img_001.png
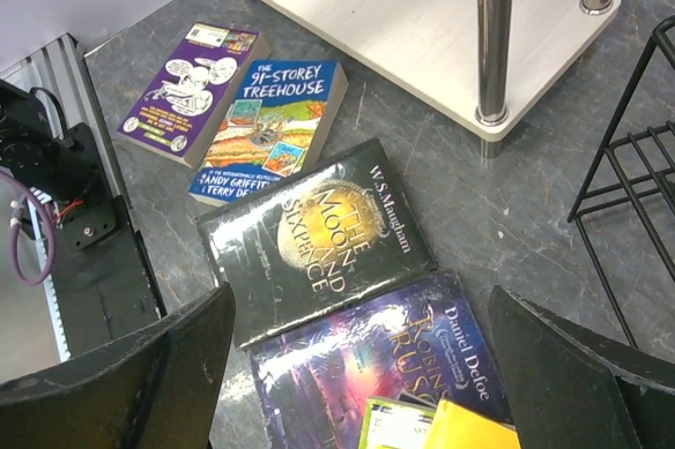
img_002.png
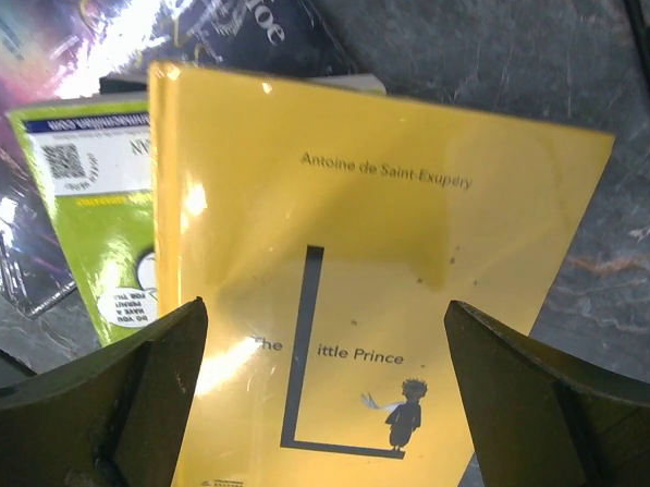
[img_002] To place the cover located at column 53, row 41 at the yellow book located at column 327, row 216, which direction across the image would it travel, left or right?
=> Right.
